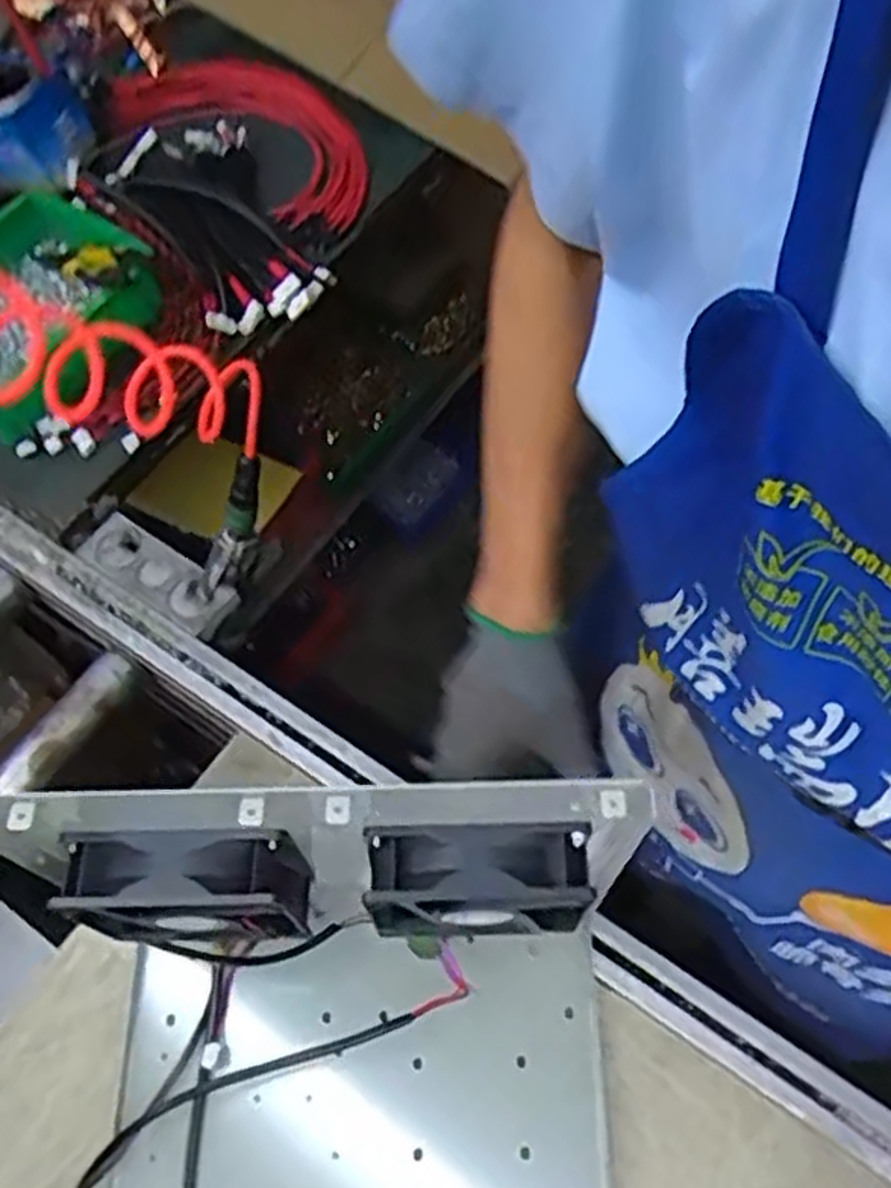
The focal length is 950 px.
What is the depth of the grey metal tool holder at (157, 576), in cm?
85.6
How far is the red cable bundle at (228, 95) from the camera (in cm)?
110.2
